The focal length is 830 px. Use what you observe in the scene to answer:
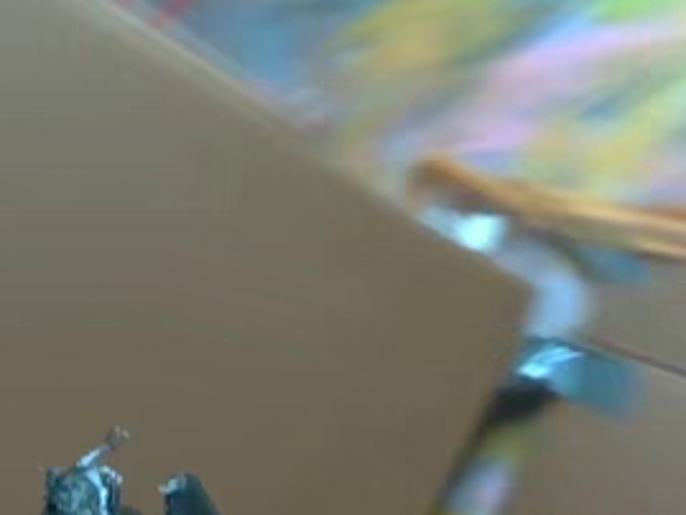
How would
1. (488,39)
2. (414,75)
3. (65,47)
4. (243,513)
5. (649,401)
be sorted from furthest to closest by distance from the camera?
(414,75), (488,39), (649,401), (243,513), (65,47)

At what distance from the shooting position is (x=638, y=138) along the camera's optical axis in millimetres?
801

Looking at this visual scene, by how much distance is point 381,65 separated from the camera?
3.466 feet

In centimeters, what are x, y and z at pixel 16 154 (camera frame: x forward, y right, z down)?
(46.3, -19.2, -6.1)

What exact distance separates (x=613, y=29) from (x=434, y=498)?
46.5cm

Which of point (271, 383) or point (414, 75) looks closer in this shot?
point (271, 383)

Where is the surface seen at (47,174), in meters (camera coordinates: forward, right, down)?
(0.478, -0.178, -0.050)

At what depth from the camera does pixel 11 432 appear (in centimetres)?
50.2

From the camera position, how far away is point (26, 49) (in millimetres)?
453

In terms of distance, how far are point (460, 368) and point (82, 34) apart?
42.5 cm

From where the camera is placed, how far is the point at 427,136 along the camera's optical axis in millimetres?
962

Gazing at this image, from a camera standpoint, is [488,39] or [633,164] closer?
[633,164]

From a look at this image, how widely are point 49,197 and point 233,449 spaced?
240 mm

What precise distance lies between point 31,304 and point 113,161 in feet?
0.338

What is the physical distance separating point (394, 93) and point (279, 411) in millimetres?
514

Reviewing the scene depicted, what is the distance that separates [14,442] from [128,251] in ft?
0.469

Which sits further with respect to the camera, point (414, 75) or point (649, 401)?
point (414, 75)

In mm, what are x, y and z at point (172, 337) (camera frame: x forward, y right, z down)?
(558, -117, 55)

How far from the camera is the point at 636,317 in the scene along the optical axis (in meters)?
0.759

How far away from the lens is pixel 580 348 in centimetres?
78.4

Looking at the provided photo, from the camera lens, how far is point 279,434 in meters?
0.635

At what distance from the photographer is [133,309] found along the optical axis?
53.5 cm

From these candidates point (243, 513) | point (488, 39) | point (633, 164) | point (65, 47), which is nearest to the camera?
point (65, 47)
